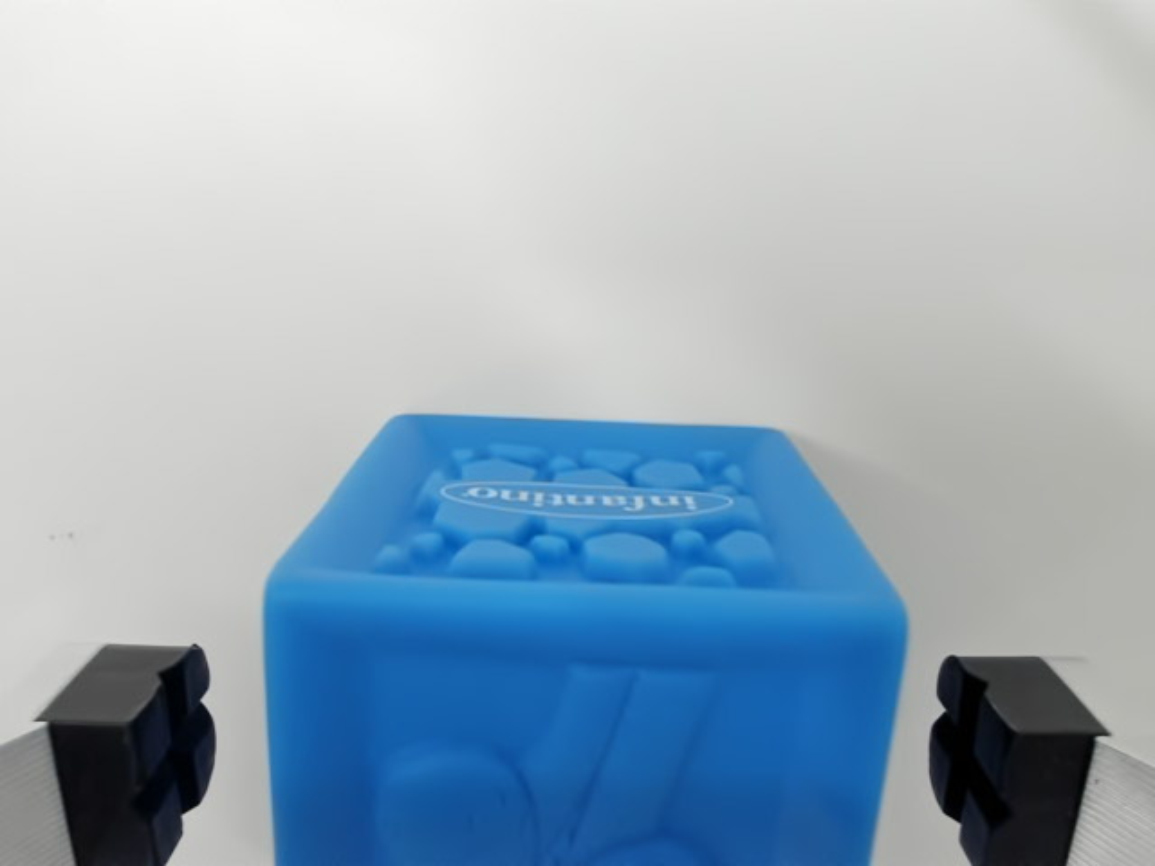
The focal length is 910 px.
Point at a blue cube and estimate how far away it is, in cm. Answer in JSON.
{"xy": [563, 641], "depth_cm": 8.0}
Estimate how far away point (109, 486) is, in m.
0.126
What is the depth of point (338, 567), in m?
0.082
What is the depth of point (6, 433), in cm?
12.4
